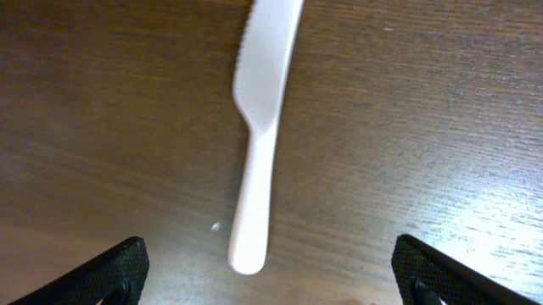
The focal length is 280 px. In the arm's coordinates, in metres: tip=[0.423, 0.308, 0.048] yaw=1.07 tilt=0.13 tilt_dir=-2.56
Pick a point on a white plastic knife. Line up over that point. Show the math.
White plastic knife: at (266, 46)
Going straight down, the gripper lands at: (283, 177)
Offset right in the picture ≈ -0.008 m
Offset up in the picture ≈ 0.065 m
Picture right, in the arm's axes = (cos(yaw), sin(yaw)) = (cos(1.07), sin(1.07)) = (0.480, 0.877)
Picture up, in the arm's axes = (-sin(yaw), cos(yaw)) = (-0.877, 0.480)
Move = offset right * picture right + offset up * picture up = -0.008 * (0.480, 0.877) + 0.065 * (-0.877, 0.480) = (-0.061, 0.024) m
Goal = tip + move = (0.423, 0.308) + (-0.061, 0.024) = (0.362, 0.332) m
Length of the move = sqrt((-0.061)^2 + 0.024^2) = 0.066 m
Lined up already (within 0.02 m)? 0.066 >= 0.02, so no
